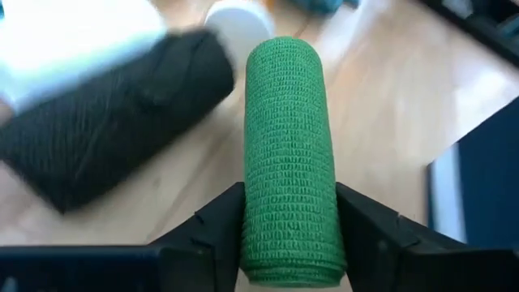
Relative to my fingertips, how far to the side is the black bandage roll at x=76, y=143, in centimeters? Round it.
Left 8 centimeters.
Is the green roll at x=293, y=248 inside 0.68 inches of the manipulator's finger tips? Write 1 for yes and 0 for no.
0
